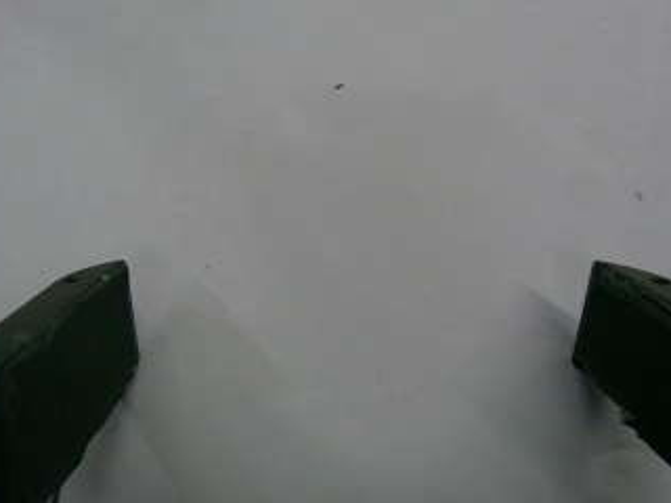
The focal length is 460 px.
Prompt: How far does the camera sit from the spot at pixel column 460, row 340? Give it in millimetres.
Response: 100

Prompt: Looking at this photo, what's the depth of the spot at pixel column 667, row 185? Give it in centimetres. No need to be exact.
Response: 12

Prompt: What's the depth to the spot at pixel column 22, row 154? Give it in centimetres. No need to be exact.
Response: 12

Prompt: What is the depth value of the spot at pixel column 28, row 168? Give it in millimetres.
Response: 116

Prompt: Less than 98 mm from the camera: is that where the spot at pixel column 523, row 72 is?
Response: Nope

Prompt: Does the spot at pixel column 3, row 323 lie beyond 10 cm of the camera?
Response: Nope

